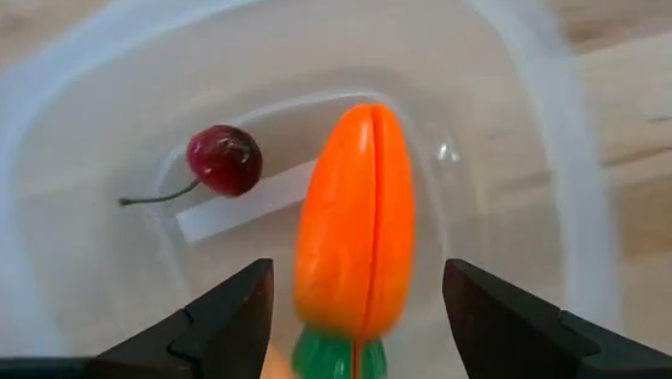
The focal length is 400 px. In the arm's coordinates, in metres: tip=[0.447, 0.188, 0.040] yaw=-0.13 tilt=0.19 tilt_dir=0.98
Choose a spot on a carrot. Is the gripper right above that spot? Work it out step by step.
Carrot: pixel (354, 236)
Where the gripper would land: (367, 279)
Gap right in the image ≈ -0.004 m
Gap up in the image ≈ 0.013 m
Image right, in the arm's axes = (cos(yaw), sin(yaw)) = (cos(-0.13), sin(-0.13)) = (0.992, -0.130)
Image up, in the arm's axes = (-sin(yaw), cos(yaw)) = (0.130, 0.992)
Move = gap right × image right + gap up × image up = -0.004 × (0.992, -0.130) + 0.013 × (0.130, 0.992) = (-0.002, 0.013) m
New position = tip + move = (0.447, 0.188) + (-0.002, 0.013) = (0.445, 0.201) m
Length of the move = √((-0.002)² + 0.013²) = 0.013 m
Lined up (within 0.02 m)? 0.013 < 0.02, so yes
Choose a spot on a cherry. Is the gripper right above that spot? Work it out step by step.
Cherry: pixel (226, 160)
Where the gripper would land: (367, 279)
Gap right in the image ≈ -0.040 m
Gap up in the image ≈ 0.031 m
Image right, in the arm's axes = (cos(yaw), sin(yaw)) = (cos(-0.13), sin(-0.13)) = (0.992, -0.130)
Image up, in the arm's axes = (-sin(yaw), cos(yaw)) = (0.130, 0.992)
Move = gap right × image right + gap up × image up = -0.040 × (0.992, -0.130) + 0.031 × (0.130, 0.992) = (-0.036, 0.036) m
New position = tip + move = (0.447, 0.188) + (-0.036, 0.036) = (0.411, 0.224) m
Length of the move = √((-0.036)² + 0.036²) = 0.051 m
Lined up (within 0.02 m)? 0.051 ≥ 0.02, so no
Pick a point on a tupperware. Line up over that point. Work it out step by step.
Tupperware: pixel (46, 170)
Where the gripper would land: (367, 279)
Gap right in the image ≈ -0.113 m
Gap up in the image ≈ 0.028 m
Image right, in the arm's axes = (cos(yaw), sin(yaw)) = (cos(-0.13), sin(-0.13)) = (0.992, -0.130)
Image up, in the arm's axes = (-sin(yaw), cos(yaw)) = (0.130, 0.992)
Move = gap right × image right + gap up × image up = -0.113 × (0.992, -0.130) + 0.028 × (0.130, 0.992) = (-0.108, 0.042) m
New position = tip + move = (0.447, 0.188) + (-0.108, 0.042) = (0.339, 0.230) m
Length of the move = √((-0.108)² + 0.042²) = 0.116 m
Lined up before moving (within 0.02 m)? 0.116 ≥ 0.02, so no
